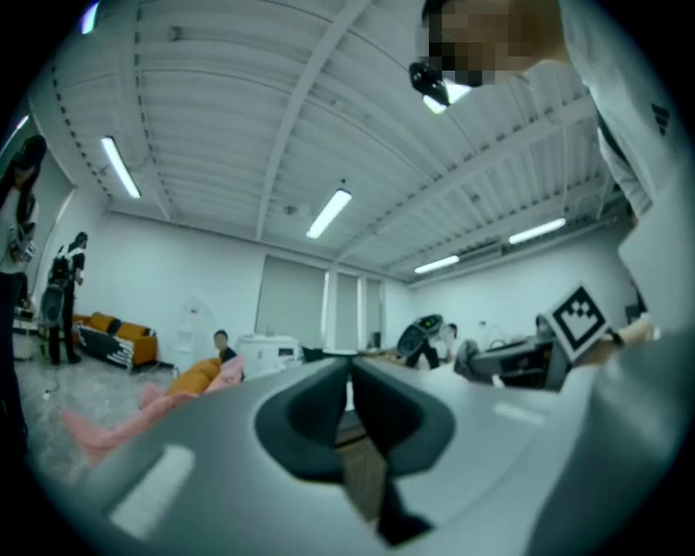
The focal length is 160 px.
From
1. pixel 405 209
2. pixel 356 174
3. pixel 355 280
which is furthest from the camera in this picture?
pixel 355 280

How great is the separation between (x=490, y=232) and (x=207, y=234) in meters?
5.595

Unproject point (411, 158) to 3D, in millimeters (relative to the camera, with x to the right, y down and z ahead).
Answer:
(728, -1408, 1580)

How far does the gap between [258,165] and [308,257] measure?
243.0 cm

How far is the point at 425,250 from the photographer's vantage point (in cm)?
376.1

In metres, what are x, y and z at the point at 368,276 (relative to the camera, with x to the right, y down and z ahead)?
(0.597, -0.055, 4.806)

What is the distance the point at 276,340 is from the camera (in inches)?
100.02

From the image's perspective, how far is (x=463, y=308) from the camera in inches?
158.99

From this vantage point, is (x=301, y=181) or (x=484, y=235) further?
(x=484, y=235)

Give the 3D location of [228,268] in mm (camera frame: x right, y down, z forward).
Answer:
(-2358, -186, 2777)

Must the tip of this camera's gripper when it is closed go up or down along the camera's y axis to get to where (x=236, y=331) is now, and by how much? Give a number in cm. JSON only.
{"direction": "down", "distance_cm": 94.9}

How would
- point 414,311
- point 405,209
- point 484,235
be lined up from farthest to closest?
point 414,311 > point 484,235 > point 405,209

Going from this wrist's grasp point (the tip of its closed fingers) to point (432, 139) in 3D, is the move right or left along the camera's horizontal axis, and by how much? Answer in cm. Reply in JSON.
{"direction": "right", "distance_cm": 89.3}

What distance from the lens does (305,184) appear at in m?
2.021

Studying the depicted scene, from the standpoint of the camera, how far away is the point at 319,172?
1.841 meters

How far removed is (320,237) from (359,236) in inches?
33.09

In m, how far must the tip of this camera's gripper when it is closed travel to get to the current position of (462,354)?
0.182

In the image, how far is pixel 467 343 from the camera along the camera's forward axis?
202mm

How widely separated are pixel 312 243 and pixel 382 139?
2651 millimetres

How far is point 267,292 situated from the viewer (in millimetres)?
3185

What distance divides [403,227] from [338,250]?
5.530 feet

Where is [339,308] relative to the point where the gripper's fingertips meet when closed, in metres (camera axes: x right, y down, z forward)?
(-0.243, 0.727, 3.956)

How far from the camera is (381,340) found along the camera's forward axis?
4531mm

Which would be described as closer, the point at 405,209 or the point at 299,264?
the point at 405,209

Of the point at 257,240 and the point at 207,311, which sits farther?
the point at 257,240

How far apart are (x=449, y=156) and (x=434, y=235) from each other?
182.5 cm

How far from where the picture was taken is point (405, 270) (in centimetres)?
497.4
